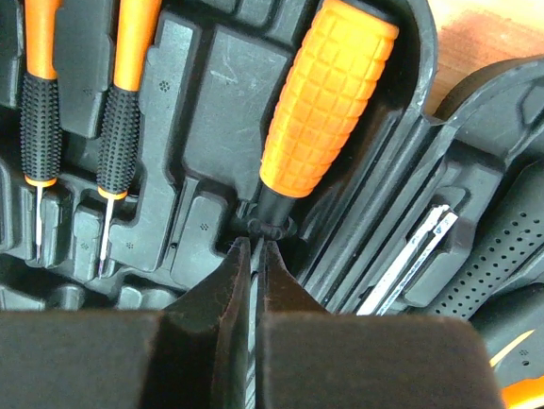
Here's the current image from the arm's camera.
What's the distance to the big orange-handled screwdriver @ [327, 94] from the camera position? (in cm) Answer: Maybe 10.1 cm.
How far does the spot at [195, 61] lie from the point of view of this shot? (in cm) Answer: 11.3 cm from the camera.
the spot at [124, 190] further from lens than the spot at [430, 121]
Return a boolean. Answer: true
